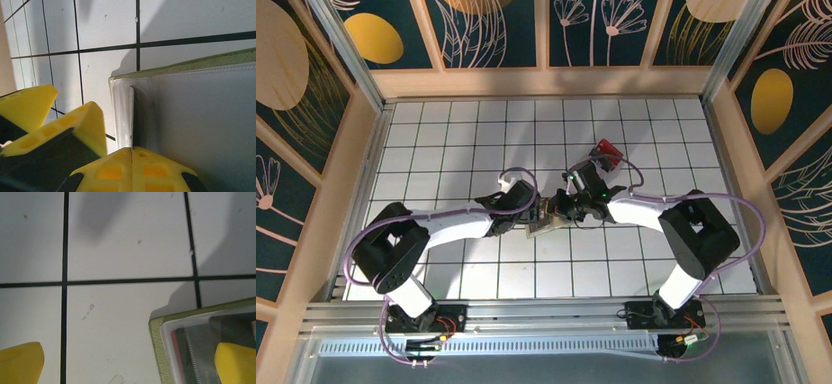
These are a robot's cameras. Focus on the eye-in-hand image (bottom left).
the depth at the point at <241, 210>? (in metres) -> Approximately 0.151 m
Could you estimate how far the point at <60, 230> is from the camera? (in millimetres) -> Approximately 142 mm
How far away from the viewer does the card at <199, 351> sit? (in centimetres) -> Approximately 12.0 cm
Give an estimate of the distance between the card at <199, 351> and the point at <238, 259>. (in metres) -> Approximately 0.079 m
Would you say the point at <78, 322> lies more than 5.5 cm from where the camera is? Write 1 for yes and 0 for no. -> 1
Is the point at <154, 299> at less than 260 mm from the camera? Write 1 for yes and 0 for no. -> 1
